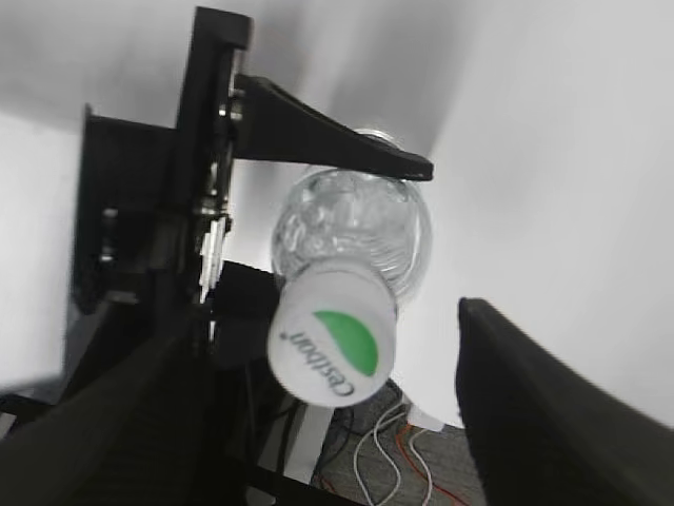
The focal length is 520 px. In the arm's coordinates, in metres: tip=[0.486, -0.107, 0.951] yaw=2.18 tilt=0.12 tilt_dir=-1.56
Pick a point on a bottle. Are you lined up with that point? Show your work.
Bottle: at (354, 227)
Spot straight below the gripper: (334, 342)
Offset right in the image ≈ 0.002 m
Offset up in the image ≈ 0.005 m
Image right, in the arm's axes = (cos(yaw), sin(yaw)) = (cos(2.18), sin(2.18)) = (-0.572, 0.820)
Image up, in the arm's axes = (-sin(yaw), cos(yaw)) = (-0.820, -0.572)
Move = offset right * image right + offset up * image up = 0.002 * (-0.572, 0.820) + 0.005 * (-0.820, -0.572) = (-0.005, -0.001) m
New position = tip + move = (0.486, -0.107) + (-0.005, -0.001) = (0.481, -0.108) m
Length of the move = sqrt((-0.005)^2 + (-0.001)^2) = 0.005 m
Lined up (within 0.02 m)? 0.005 < 0.02, so yes
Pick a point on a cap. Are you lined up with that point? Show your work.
Cap: at (332, 339)
Spot straight below the gripper: (334, 342)
Offset right in the image ≈ -0.001 m
Offset up in the image ≈ 0.001 m
Image right, in the arm's axes = (cos(yaw), sin(yaw)) = (cos(2.18), sin(2.18)) = (-0.572, 0.820)
Image up, in the arm's axes = (-sin(yaw), cos(yaw)) = (-0.820, -0.572)
Move = offset right * image right + offset up * image up = -0.001 * (-0.572, 0.820) + 0.001 * (-0.820, -0.572) = (0.000, -0.001) m
New position = tip + move = (0.486, -0.107) + (0.000, -0.001) = (0.486, -0.108) m
Length of the move = sqrt(0.000^2 + (-0.001)^2) = 0.001 m
Lined up (within 0.02 m)? 0.001 < 0.02, so yes
